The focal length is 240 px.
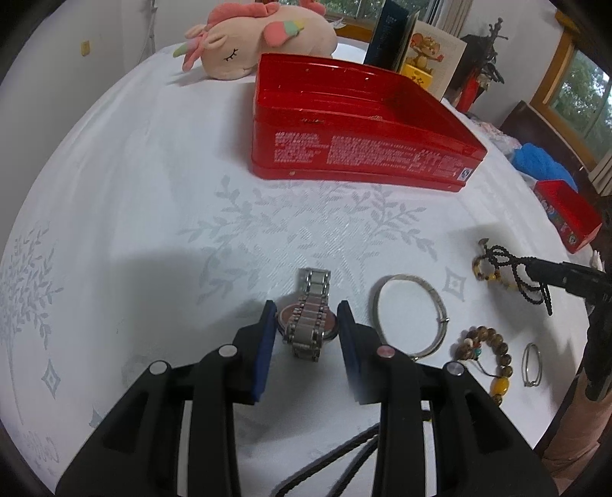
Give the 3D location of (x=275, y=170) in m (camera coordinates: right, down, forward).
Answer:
(-0.026, -0.068, 0.188)

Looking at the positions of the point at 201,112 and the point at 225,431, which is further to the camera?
the point at 201,112

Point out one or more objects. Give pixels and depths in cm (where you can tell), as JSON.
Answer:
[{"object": "silver wristwatch", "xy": [309, 317], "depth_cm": 11.2}, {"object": "red tin box", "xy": [355, 141], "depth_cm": 17.1}, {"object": "small silver ring-shaped bangle", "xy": [532, 364]}, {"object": "wooden bead bracelet", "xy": [486, 351]}, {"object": "white tablecloth", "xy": [152, 190], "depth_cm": 17.2}, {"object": "pink plush toy", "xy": [256, 34]}]

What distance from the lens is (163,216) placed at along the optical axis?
0.161 meters

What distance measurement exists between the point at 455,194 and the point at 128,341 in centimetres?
34.2

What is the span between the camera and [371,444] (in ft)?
0.325

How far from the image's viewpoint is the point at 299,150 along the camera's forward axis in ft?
0.567

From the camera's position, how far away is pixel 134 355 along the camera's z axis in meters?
0.107

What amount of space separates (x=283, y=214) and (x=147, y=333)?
130 mm

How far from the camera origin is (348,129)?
0.161 metres

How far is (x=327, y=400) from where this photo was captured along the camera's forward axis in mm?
114

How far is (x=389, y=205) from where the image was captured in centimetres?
20.1

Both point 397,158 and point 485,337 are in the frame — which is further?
point 397,158

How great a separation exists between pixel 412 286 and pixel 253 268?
4.52 inches

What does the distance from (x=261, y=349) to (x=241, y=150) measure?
195mm

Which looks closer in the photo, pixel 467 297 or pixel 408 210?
pixel 467 297

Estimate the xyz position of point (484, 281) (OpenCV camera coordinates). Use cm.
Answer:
(16.8, 2.8, 17.5)

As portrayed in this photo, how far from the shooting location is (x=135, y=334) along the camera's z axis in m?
0.114
